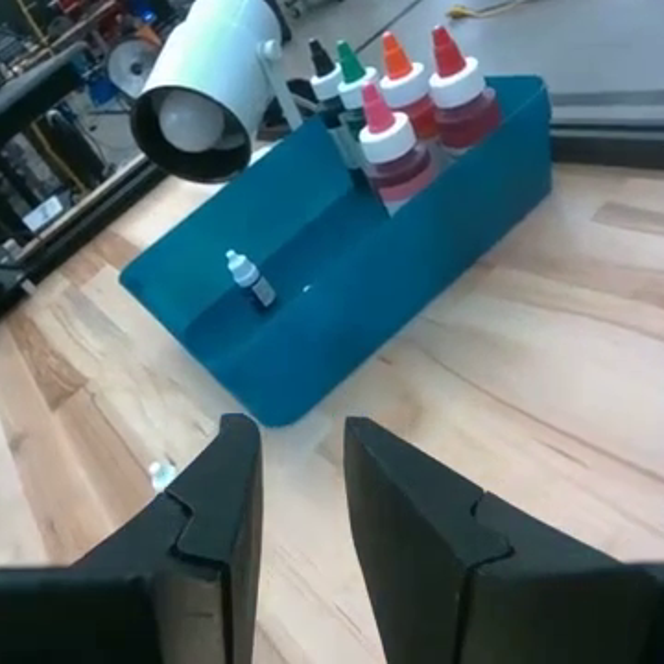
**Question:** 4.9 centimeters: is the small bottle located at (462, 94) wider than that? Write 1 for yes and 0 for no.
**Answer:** 0

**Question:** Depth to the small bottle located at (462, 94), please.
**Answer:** Around 32.2 centimeters.

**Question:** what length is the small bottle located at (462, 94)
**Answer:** Around 5.5 centimeters.

